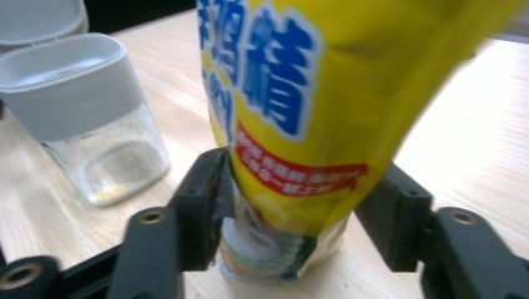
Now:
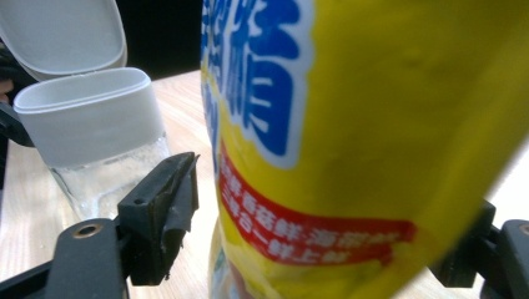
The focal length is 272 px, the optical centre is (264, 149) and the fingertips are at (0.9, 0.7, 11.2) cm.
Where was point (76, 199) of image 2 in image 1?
[69, 170]
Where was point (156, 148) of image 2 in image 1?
[140, 115]
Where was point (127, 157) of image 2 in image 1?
[116, 126]
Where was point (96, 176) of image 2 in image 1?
[81, 145]
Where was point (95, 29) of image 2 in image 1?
out of view
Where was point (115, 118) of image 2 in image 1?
[97, 91]
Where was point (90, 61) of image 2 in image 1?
[49, 28]
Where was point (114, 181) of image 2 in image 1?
[97, 148]
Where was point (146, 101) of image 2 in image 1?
[125, 72]
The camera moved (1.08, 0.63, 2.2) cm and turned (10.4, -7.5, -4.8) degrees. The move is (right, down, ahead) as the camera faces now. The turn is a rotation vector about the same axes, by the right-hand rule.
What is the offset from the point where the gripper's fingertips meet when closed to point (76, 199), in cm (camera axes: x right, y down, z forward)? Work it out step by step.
Match in image 1: (69, 170)
Lens distortion: small
Corrected for the turn = (69, 170) rotated by (-10.4, 7.5, 4.8) degrees = (112, 203)
Shift in x = 112 - 76 = 36 px
Pixels from centre = 112 - 264 = -152 px
Depth = (focal length * move right - pixels from centre * move ahead) / shift = (272 * 1.08 - (-152) * 2.2) / 36 = (293.76 - (-334.4)) / 36 = 628.16 / 36 = 17.4 cm
Right of the camera = (x - centre x) * depth / focal length = (76 - 264) * 17.4 / 272 = -12.0 cm
Down from the camera = (y - centre y) * depth / focal length = (199 - 149) * 17.4 / 272 = 3.2 cm
Offset = (right, down, depth) - fingertips = (-12.0, 3.2, 17.4) - (0.9, 0.7, 11.2) = (-12.9, 2.5, 6.2) cm
Between the fingers? no
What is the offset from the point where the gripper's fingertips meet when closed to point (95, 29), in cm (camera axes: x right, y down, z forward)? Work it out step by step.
Match in image 1: out of view, so can't triangulate
Estimated depth: about 21.1 cm
Right of the camera = (x - centre x) * depth / focal length = (95 - 264) * 21.1 / 272 = -13.1 cm
Down from the camera = (y - centre y) * depth / focal length = (29 - 149) * 21.1 / 272 = -9.3 cm
Offset = (right, down, depth) - fingertips = (-13.1, -9.3, 21.1) - (0.9, 0.7, 11.2) = (-14.0, -10.0, 9.9) cm
Between the fingers? no
